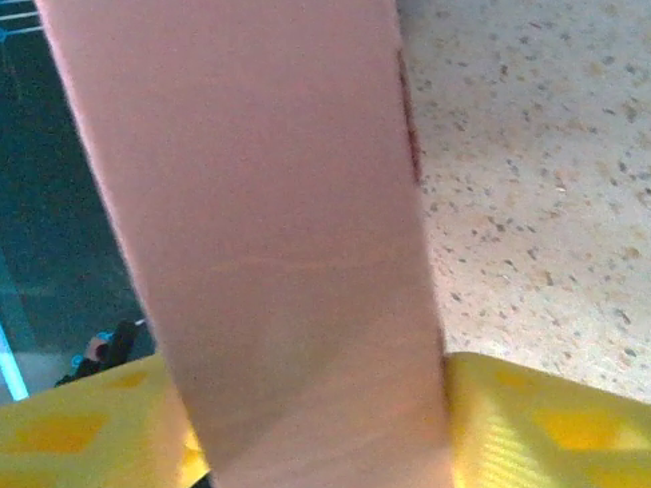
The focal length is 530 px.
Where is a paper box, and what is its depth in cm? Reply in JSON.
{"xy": [265, 206], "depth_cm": 7.0}
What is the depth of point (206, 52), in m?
0.062
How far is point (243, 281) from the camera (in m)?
0.073
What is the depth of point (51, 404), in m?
0.072
